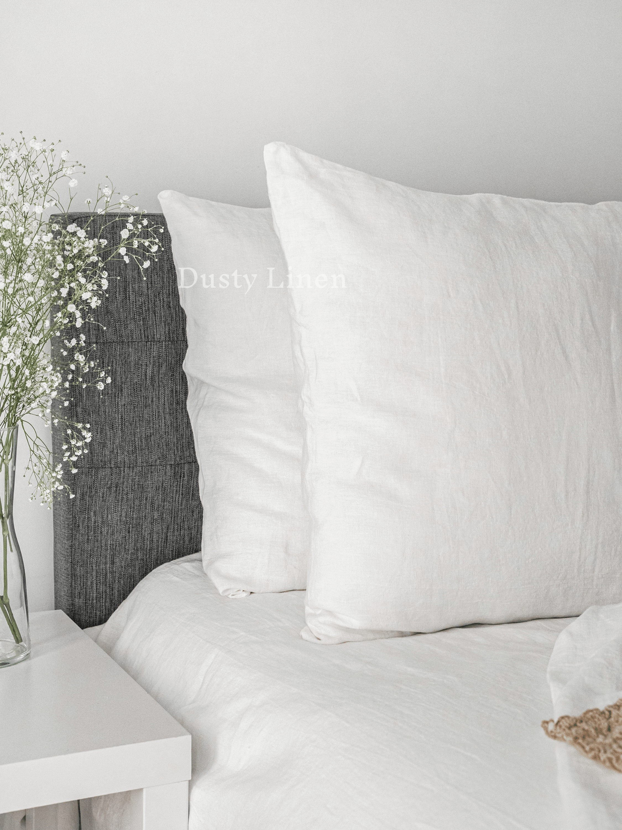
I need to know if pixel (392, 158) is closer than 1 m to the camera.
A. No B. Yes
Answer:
A
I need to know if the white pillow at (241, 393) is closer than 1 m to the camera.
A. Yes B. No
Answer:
B
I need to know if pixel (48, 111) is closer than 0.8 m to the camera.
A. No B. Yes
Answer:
A
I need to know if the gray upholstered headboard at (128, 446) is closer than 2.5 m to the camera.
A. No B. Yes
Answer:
B
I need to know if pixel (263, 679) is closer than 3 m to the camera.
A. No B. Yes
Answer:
B
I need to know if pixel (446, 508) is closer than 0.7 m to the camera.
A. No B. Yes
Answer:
A
